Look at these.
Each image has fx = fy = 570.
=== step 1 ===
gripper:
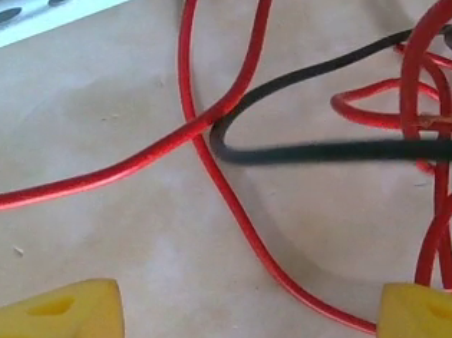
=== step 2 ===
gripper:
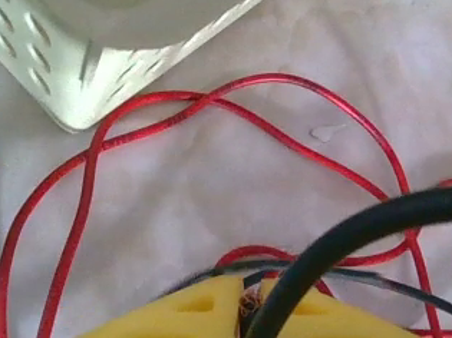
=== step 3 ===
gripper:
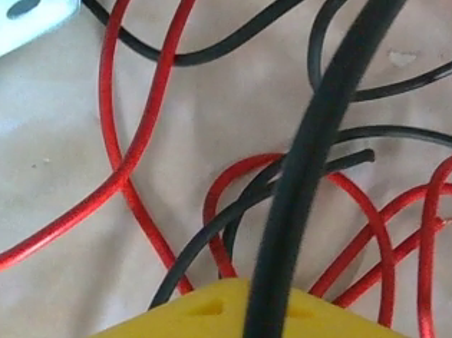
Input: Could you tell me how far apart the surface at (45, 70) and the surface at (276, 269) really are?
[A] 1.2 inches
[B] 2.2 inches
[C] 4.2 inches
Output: [C]
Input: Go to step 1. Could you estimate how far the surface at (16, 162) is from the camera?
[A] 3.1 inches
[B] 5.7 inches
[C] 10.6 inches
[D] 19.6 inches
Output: [B]
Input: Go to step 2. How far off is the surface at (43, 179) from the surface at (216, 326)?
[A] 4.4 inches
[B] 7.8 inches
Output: [A]
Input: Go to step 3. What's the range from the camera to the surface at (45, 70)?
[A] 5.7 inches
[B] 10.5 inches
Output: [A]
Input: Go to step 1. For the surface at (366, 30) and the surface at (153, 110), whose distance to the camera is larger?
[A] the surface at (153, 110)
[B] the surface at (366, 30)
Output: [B]
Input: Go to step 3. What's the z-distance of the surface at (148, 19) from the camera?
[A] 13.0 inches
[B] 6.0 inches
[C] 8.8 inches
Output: [B]
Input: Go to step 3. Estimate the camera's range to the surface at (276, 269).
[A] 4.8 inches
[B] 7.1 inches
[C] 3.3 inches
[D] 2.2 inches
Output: [D]
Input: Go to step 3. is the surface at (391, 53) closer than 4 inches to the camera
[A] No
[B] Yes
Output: [A]
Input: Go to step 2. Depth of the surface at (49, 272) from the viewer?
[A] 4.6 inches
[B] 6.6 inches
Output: [B]
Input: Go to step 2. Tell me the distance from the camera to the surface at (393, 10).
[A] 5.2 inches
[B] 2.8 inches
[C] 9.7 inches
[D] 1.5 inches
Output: [C]
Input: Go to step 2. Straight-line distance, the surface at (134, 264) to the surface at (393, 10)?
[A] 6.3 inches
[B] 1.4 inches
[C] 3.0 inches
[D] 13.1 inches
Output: [A]
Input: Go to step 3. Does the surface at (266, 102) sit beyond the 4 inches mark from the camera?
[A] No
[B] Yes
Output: [B]
